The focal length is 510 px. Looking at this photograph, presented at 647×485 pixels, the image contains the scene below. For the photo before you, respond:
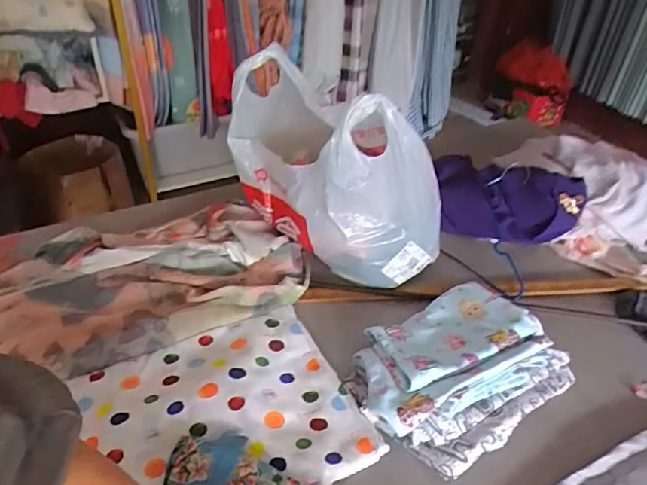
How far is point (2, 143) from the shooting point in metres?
1.976

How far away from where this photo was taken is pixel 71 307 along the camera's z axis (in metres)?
0.693

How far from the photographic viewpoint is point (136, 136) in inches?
80.43

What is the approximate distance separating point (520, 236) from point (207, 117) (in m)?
1.467

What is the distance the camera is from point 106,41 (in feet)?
5.605

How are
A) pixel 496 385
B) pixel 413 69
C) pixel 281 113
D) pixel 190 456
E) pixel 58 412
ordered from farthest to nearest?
pixel 413 69
pixel 281 113
pixel 496 385
pixel 190 456
pixel 58 412

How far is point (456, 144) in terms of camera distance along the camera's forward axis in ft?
4.593

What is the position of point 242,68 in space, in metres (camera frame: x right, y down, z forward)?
(-0.105, -0.225, 0.660)

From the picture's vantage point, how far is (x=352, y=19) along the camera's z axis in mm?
2024

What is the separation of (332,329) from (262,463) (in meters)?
0.265

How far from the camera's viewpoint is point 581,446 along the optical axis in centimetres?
57.4

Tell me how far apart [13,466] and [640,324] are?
0.753 m

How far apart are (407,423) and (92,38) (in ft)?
5.350

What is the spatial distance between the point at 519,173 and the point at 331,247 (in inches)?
15.19

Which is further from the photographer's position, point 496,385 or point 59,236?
point 59,236

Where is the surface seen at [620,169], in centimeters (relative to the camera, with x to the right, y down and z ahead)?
(50.7, -12.4, 87.4)

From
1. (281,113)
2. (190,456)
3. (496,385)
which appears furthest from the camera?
(281,113)

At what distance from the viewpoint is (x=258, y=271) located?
0.738 metres

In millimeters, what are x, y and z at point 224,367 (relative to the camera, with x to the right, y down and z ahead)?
(-119, 149, 612)

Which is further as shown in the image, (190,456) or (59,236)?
(59,236)

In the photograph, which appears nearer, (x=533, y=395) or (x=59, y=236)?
(x=533, y=395)

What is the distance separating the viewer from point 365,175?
0.632 m

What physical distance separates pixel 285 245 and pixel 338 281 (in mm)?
103
